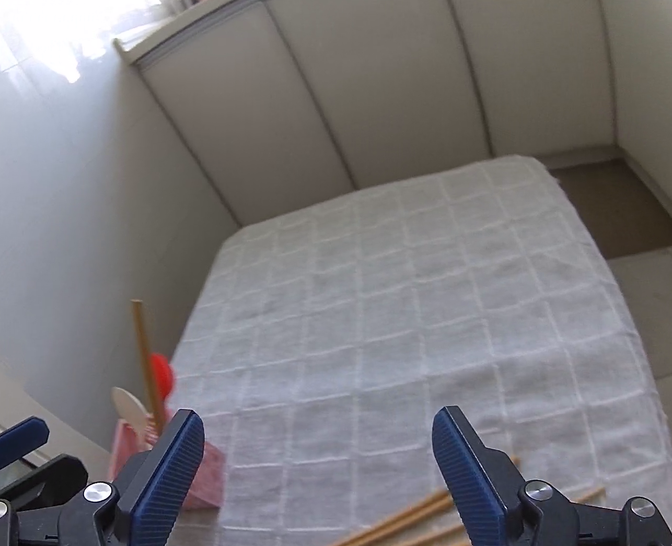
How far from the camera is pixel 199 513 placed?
325 millimetres

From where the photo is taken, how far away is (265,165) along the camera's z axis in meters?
1.007

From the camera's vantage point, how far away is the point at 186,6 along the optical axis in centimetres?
94.3

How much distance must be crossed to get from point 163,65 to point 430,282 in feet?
2.757

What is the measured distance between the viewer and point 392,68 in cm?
80.9

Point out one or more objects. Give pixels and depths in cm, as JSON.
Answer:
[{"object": "pale wall", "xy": [31, 206], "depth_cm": 51.7}, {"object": "pink perforated basket", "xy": [209, 477], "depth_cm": 33.0}, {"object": "red spoon", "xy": [164, 375], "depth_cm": 29.8}, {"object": "white spoon", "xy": [130, 407], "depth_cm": 30.1}, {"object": "grey checked cloth", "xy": [397, 294], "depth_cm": 45.1}]

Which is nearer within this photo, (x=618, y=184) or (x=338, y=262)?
(x=338, y=262)

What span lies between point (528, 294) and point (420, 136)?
653 mm

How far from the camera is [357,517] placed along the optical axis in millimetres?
281

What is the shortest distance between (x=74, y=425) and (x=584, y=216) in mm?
1169

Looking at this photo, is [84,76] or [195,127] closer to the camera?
[84,76]

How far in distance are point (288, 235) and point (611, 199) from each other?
0.831 meters

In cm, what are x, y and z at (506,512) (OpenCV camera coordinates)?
(3.0, 4.0, 5.3)

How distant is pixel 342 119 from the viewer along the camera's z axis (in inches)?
35.72

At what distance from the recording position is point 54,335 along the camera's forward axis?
521mm

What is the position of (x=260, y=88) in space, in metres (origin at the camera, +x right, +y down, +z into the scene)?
(-0.177, -0.452, 0.861)

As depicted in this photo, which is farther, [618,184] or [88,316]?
[618,184]

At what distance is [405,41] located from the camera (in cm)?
76.0
